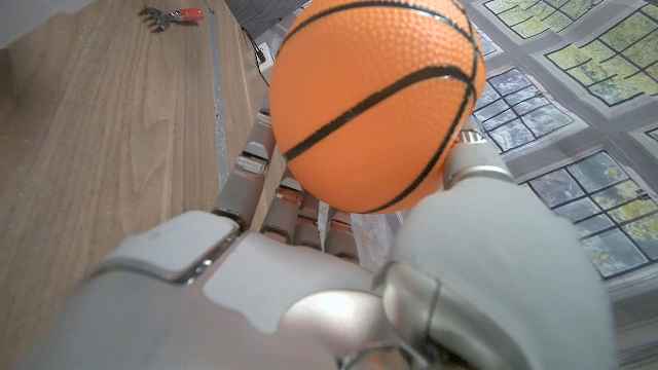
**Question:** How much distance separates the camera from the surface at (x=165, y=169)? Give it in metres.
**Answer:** approx. 0.220 metres

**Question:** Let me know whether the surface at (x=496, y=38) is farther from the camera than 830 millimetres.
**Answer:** no

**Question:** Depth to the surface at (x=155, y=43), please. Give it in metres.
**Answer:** approx. 0.287 metres

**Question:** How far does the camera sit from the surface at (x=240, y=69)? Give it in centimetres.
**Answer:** approx. 56.2 centimetres

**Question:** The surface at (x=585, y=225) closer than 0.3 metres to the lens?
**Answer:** no

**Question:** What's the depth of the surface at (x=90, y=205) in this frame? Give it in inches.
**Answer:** approx. 5.9 inches

